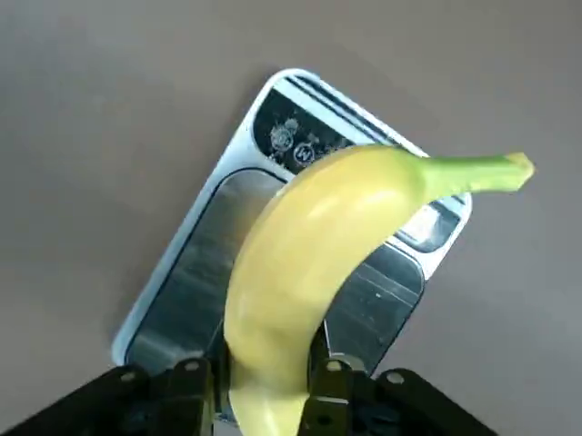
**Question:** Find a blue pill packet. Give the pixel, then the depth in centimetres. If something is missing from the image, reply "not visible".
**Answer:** not visible

**Question:** At which pixel can you see the yellow banana, and how far away, in centimetres? If something is missing from the image, reply "not visible".
**Answer:** [310, 263], 11cm

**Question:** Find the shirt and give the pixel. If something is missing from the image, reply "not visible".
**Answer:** not visible

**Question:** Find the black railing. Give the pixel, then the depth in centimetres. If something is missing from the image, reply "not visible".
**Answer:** not visible

